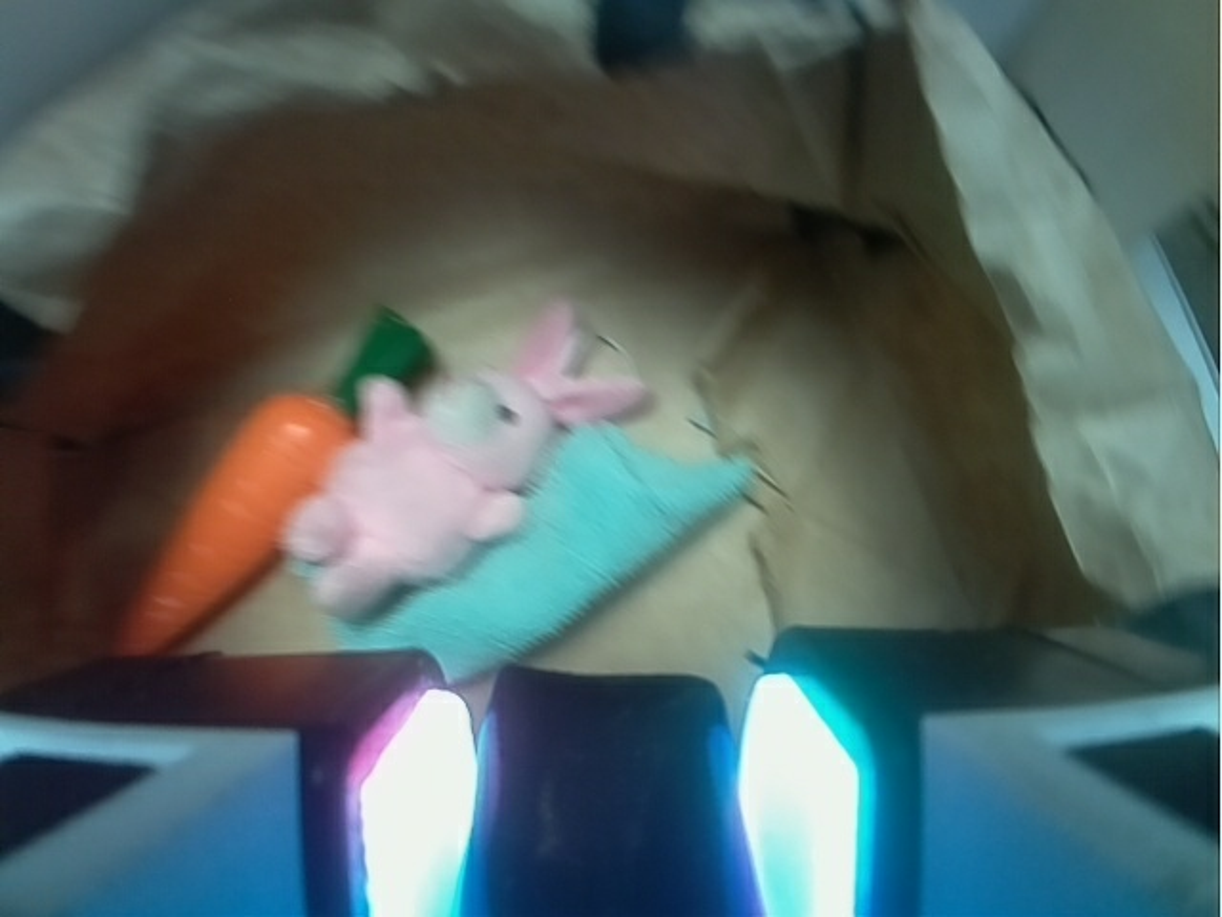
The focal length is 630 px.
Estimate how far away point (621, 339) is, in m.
0.197
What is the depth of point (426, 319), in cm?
19.9
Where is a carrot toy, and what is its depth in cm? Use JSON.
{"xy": [273, 463], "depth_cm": 16.7}
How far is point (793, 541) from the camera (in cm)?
18.7
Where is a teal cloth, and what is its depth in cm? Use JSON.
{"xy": [613, 505], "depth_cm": 15.9}
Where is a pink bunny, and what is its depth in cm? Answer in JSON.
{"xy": [422, 488], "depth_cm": 16.2}
